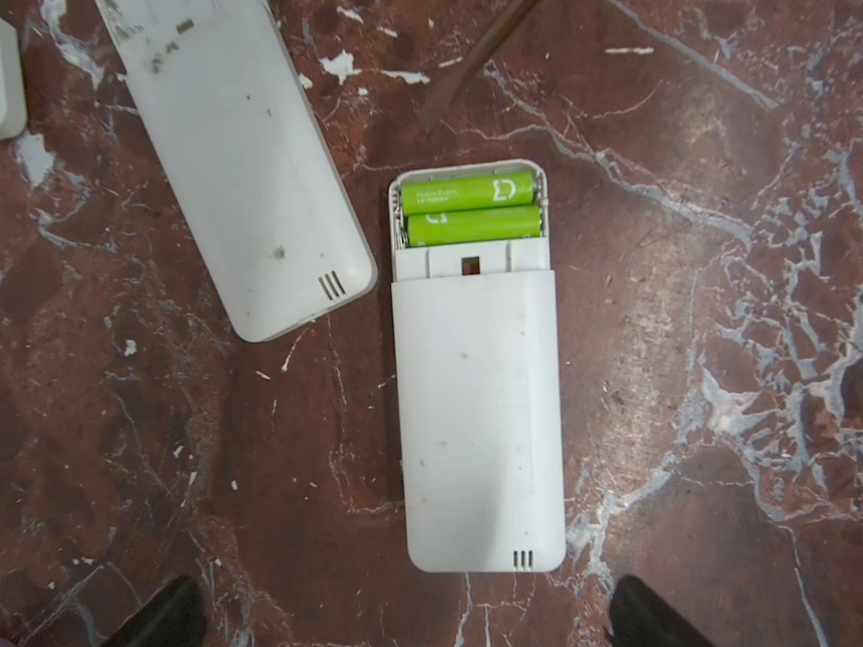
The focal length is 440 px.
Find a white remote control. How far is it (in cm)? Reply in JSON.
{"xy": [477, 402], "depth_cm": 14.5}
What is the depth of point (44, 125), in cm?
17.1
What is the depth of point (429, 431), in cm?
14.8
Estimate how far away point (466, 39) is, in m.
0.15
